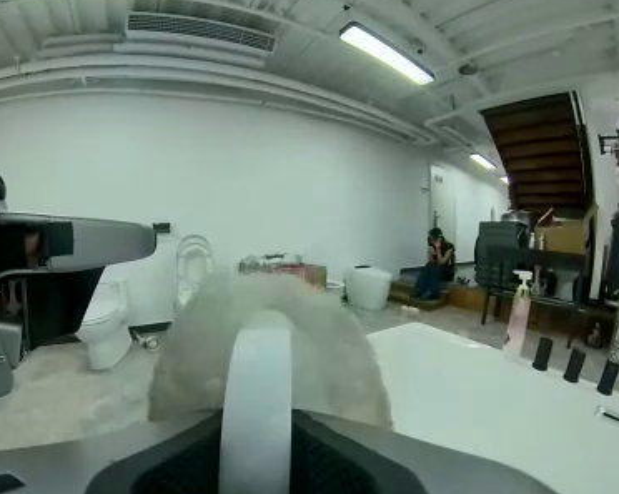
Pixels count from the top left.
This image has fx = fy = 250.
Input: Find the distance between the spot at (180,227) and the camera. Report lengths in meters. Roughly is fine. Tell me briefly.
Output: Looks like 2.4 m.
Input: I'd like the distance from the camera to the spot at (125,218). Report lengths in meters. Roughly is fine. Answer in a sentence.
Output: I'd say 2.1 m.
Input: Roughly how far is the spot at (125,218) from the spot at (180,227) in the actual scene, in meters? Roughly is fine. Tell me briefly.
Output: roughly 0.6 m
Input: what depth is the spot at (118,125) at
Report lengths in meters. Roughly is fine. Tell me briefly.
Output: Around 2.0 m.
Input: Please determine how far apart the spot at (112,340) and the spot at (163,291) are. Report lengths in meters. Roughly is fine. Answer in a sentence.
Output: I get 0.8 m.
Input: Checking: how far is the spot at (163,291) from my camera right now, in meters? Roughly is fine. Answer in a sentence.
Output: It's 2.3 m away.
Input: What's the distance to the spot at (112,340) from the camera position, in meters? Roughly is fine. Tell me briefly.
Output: 1.5 m.
